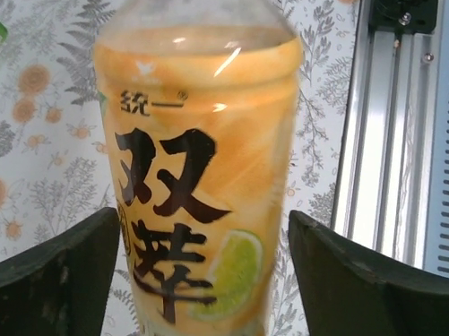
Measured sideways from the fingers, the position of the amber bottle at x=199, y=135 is 0.1 cm left.
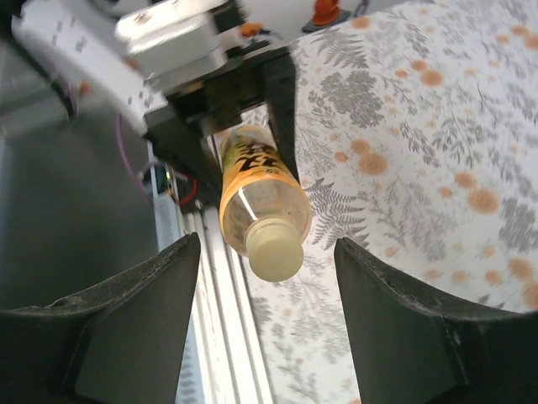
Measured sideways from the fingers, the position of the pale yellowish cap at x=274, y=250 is 0.4 cm right.
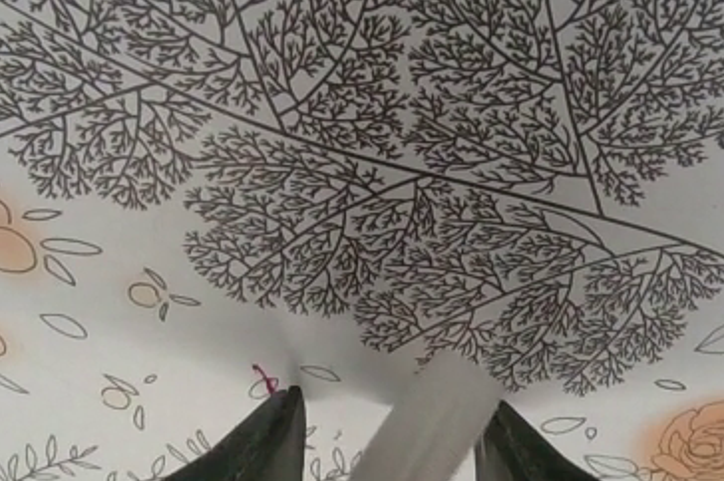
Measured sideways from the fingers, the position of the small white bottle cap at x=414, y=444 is 0.5 cm right.
